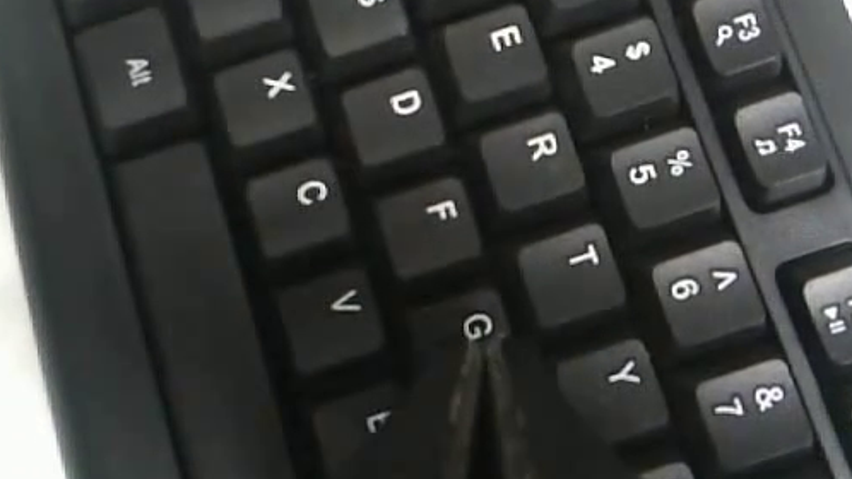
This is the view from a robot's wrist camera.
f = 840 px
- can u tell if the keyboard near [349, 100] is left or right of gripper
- Left
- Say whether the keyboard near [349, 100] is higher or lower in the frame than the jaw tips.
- Higher
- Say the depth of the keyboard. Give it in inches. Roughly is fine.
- 5 inches
